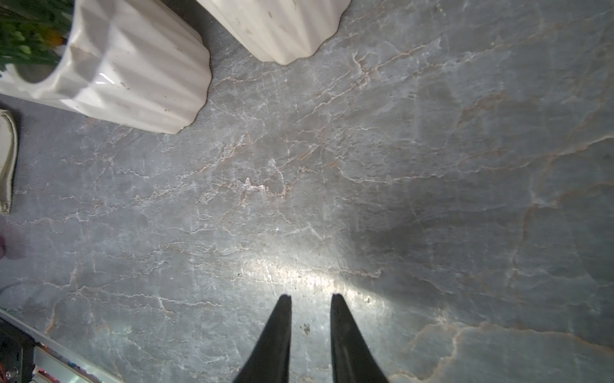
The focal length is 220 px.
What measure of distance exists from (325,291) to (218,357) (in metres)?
0.11

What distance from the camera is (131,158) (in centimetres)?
21.0

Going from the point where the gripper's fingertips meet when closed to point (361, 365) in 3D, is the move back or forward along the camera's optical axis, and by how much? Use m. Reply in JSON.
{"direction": "back", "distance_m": 0.034}

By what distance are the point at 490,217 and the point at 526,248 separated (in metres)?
0.02

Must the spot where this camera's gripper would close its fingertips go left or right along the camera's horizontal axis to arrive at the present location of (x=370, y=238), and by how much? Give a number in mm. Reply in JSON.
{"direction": "right", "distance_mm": 39}

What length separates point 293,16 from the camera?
118 mm

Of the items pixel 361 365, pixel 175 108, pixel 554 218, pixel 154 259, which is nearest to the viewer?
pixel 361 365

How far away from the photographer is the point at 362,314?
138 millimetres

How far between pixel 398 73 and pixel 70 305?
389 millimetres

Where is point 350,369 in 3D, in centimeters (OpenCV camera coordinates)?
(1.2, 4.8, 6.0)

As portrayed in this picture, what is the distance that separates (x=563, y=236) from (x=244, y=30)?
7.78 inches

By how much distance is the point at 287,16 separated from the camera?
11.7 cm

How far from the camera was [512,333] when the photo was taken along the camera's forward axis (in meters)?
0.11

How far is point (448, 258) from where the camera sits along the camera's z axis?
0.403 feet

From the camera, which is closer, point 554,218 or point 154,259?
point 554,218

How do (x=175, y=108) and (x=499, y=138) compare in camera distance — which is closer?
(x=499, y=138)

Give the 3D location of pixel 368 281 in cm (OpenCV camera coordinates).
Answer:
(3.9, 5.6, 13.7)

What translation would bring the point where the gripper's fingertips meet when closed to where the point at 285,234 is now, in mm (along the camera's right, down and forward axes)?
(-17, -18, 61)

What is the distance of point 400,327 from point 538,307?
6.9 cm

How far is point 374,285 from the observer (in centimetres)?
13.6

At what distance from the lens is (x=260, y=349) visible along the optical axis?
6.7 cm

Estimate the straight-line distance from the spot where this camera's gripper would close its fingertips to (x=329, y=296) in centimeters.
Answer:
5.5

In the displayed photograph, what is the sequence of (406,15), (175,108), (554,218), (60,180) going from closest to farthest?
(554,218)
(406,15)
(175,108)
(60,180)

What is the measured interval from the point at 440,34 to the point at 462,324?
0.15 meters

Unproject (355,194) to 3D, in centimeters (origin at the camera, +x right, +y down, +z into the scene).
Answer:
(3.1, 0.5, 14.0)

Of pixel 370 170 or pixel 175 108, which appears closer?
pixel 370 170

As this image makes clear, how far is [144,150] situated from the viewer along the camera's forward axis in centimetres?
20.4
